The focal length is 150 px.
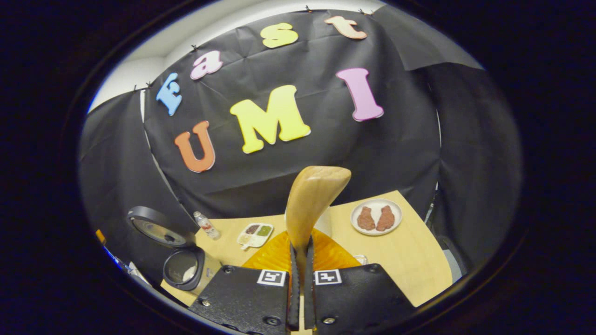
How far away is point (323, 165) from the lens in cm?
73.9

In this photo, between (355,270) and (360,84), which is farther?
(360,84)

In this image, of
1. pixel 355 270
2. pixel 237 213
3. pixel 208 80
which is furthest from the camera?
pixel 237 213

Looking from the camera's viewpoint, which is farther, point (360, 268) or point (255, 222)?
point (255, 222)

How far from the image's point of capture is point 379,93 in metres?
0.584

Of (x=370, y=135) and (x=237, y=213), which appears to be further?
(x=237, y=213)

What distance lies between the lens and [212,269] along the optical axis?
31.6 cm

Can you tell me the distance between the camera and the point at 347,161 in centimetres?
72.6

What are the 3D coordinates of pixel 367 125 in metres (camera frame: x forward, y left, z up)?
(0.652, -0.336, 0.256)

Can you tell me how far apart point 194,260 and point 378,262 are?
566mm

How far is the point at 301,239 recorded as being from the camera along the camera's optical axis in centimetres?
10.2

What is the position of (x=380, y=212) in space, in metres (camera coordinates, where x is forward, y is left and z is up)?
(0.519, -0.328, -0.188)

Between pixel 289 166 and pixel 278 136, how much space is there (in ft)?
0.607

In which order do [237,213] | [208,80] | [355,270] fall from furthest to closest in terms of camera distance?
1. [237,213]
2. [208,80]
3. [355,270]

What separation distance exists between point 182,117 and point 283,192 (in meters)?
0.821

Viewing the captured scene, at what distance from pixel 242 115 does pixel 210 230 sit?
676 millimetres

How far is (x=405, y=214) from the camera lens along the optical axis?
455mm

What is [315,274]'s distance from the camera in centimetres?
6.1

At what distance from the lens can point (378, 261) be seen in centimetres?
32.4

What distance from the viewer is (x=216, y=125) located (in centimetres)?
69.2

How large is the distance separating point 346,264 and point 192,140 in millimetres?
959

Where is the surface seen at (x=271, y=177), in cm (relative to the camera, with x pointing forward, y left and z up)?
(77.4, 14.1, -4.0)

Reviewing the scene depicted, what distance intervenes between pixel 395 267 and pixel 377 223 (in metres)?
0.222
